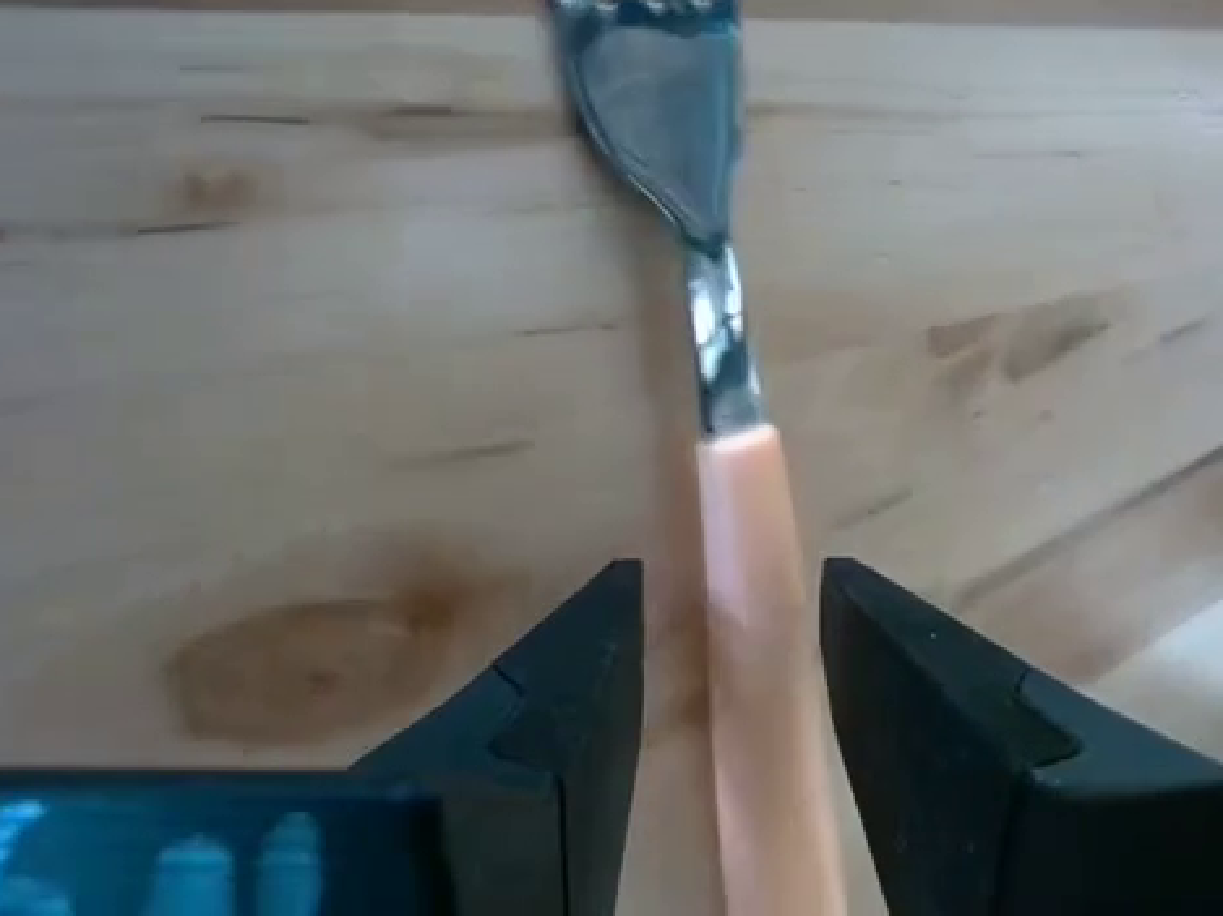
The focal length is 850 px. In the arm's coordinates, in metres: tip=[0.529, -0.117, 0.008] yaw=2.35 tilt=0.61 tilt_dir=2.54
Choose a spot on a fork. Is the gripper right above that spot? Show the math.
Fork: at (723, 541)
Where the gripper would land: (716, 586)
Error right in the picture: about 0.001 m
Error up in the picture: about 0.006 m
Picture right, in the arm's axes = (cos(yaw), sin(yaw)) = (cos(2.35), sin(2.35)) = (-0.703, 0.711)
Picture up, in the arm's axes = (-sin(yaw), cos(yaw)) = (-0.711, -0.703)
Move = error right * picture right + error up * picture up = 0.001 * (-0.703, 0.711) + 0.006 * (-0.711, -0.703) = (-0.005, -0.004) m
Goal = tip + move = (0.529, -0.117) + (-0.005, -0.004) = (0.524, -0.121) m
Length of the move = sqrt((-0.005)^2 + (-0.004)^2) = 0.006 m
Lined up (within 0.02 m)? 0.006 < 0.02, so yes
